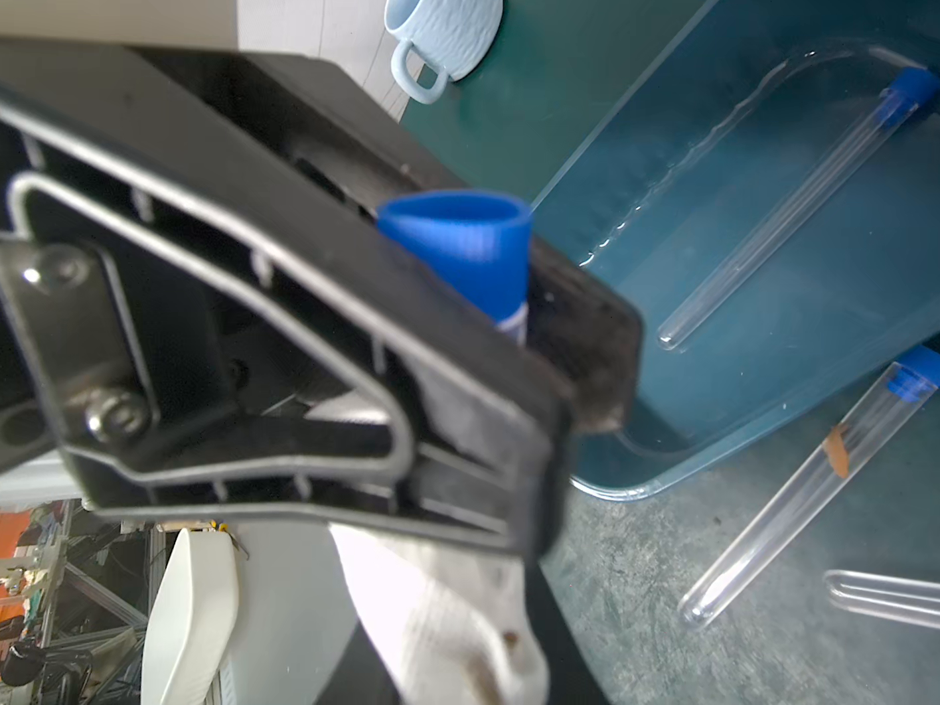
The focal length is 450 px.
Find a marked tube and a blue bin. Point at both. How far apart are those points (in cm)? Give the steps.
Marked tube: pixel (809, 494), depth ≈ 20.2 cm
Blue bin: pixel (670, 115), depth ≈ 25.3 cm
Difference in the image plane ≈ 18.4 cm
Depth difference = 25.3 − 20.2 = 5.1 cm
Total distance = √(difference in the image plane² + depth difference²) = √(18.4² + 5.1²) = 19.1 cm
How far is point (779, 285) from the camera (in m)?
0.227
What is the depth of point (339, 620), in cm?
44.1
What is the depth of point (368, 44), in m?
0.543
